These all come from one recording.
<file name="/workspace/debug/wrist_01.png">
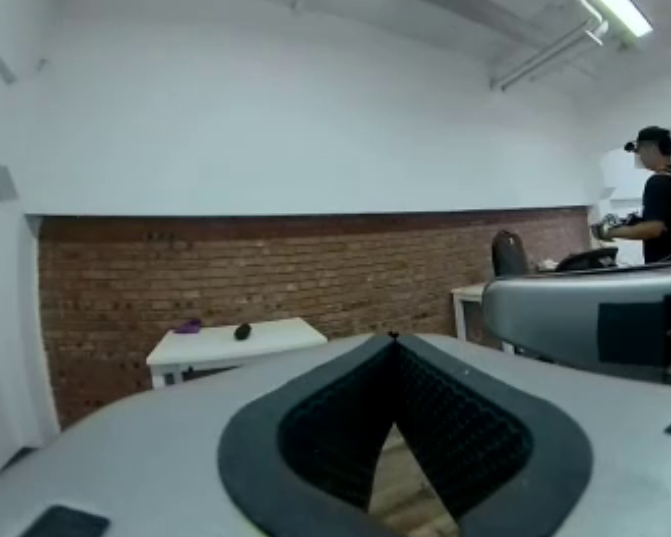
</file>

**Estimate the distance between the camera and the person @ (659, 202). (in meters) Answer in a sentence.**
The distance from the camera to the person @ (659, 202) is 1.10 m.

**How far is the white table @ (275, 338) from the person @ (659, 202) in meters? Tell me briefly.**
Straight-line distance, the white table @ (275, 338) to the person @ (659, 202): 2.23 m.

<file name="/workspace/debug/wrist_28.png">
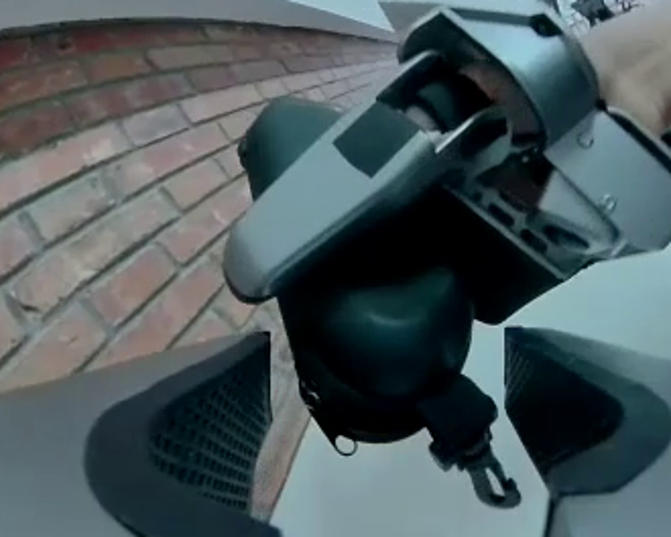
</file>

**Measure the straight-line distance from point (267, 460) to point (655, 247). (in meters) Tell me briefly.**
The estimated distance from point (655, 247) to point (267, 460) is 0.49 m.

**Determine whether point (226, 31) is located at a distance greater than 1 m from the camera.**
No

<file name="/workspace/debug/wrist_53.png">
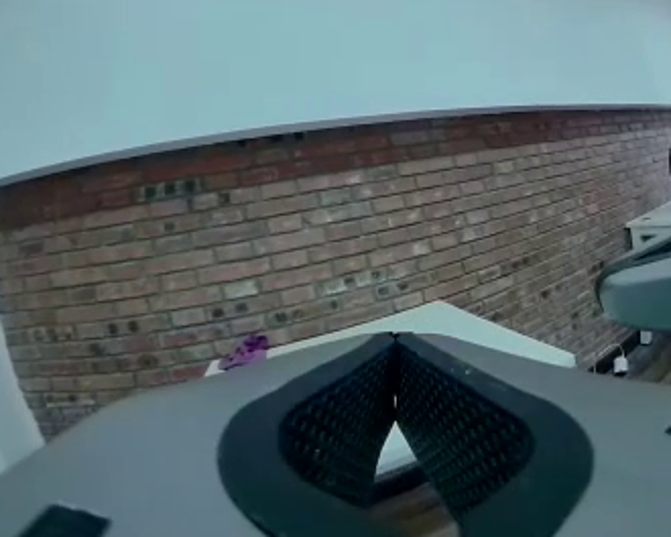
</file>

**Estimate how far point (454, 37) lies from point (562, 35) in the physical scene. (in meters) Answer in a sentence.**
A string stretched from point (562, 35) to point (454, 37) would measure 0.72 m.

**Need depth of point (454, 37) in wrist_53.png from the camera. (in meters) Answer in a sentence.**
In camera coordinates, point (454, 37) in wrist_53.png has a depth of 0.87 m.

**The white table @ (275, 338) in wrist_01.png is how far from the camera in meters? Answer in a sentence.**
The camera depth at the white table @ (275, 338) in wrist_01.png is 1.67 m.

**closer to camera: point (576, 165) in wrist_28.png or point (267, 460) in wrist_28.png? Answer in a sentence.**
When point (576, 165) in wrist_28.png and point (267, 460) in wrist_28.png are compared by distance to the camera, the closer is point (576, 165) in wrist_28.png.

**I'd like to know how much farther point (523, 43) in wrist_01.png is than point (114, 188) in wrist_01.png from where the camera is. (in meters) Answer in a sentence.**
Point (523, 43) in wrist_01.png is more remote from the camera than point (114, 188) in wrist_01.png by 0.62 m.

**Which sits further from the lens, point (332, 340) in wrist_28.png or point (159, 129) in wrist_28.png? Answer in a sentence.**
Between point (159, 129) in wrist_28.png and point (332, 340) in wrist_28.png, the object deeper in the scene is point (159, 129) in wrist_28.png.

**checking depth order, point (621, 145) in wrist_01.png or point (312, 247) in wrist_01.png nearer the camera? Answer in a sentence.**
Comparing how far point (621, 145) in wrist_01.png and point (312, 247) in wrist_01.png are from the camera, the nearer is point (312, 247) in wrist_01.png.

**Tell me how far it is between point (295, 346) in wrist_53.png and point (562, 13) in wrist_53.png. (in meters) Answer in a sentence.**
Measured point to point, point (295, 346) in wrist_53.png and point (562, 13) in wrist_53.png are 1.98 m apart.

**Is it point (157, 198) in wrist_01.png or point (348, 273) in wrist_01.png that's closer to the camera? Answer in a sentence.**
Point (157, 198) in wrist_01.png and point (348, 273) in wrist_01.png differ in depth, and the closer of them is point (157, 198) in wrist_01.png.

